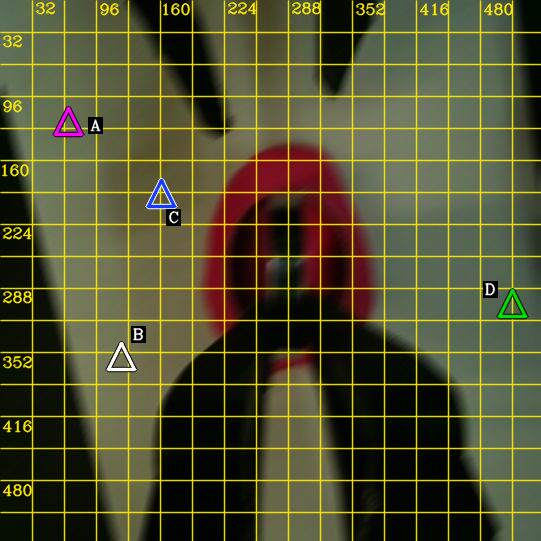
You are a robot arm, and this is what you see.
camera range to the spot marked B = 185 millimetres
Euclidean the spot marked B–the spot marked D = 209 millimetres
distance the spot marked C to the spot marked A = 58 millimetres
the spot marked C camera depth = 176 millimetres
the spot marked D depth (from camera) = 167 millimetres
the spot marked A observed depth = 176 millimetres
